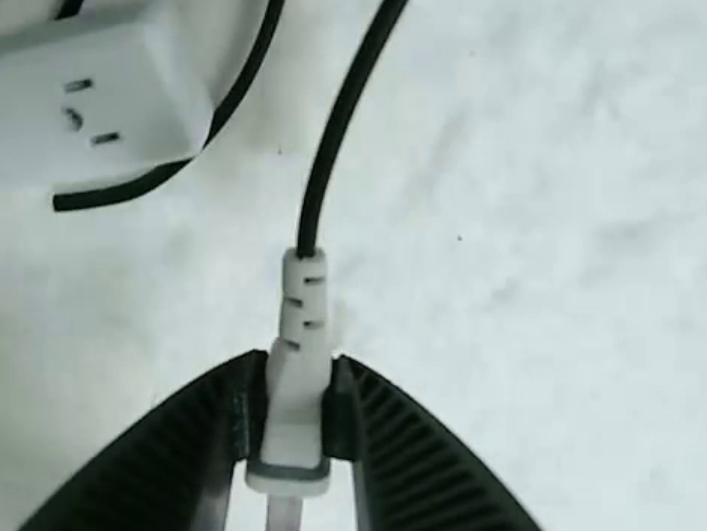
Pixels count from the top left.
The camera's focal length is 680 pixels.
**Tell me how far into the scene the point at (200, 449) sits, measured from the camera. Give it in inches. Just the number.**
4.1

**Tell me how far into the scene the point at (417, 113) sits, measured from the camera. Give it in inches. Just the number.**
6.5

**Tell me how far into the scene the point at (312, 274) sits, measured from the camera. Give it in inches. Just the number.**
5.0

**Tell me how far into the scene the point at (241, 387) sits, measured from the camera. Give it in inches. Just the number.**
4.8

